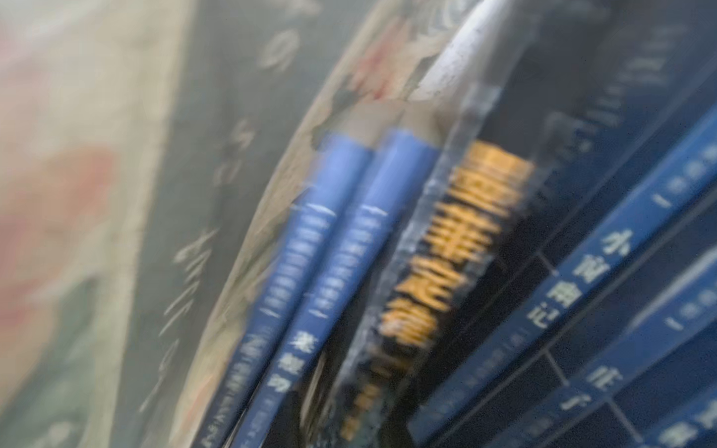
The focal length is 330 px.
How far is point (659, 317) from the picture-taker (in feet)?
0.256

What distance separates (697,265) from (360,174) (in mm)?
73

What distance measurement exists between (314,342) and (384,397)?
0.079 ft

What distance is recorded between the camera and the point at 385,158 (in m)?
0.076

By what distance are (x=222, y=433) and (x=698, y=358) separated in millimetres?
126

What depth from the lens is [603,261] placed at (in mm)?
80

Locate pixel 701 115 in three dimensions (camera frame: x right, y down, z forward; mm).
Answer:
(67, -20, 69)

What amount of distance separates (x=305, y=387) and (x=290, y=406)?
0.49 inches

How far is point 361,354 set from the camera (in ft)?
0.265

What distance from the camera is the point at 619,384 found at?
84 millimetres

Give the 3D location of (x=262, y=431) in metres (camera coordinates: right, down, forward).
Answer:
(-0.028, 0.056, 0.098)

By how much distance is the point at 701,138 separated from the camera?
0.069 metres

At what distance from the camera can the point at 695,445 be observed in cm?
7.9

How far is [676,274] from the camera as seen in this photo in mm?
76

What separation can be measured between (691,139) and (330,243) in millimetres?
78

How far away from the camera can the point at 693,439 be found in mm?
80

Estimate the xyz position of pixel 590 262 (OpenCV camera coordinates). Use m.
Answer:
(0.053, 0.008, 0.080)
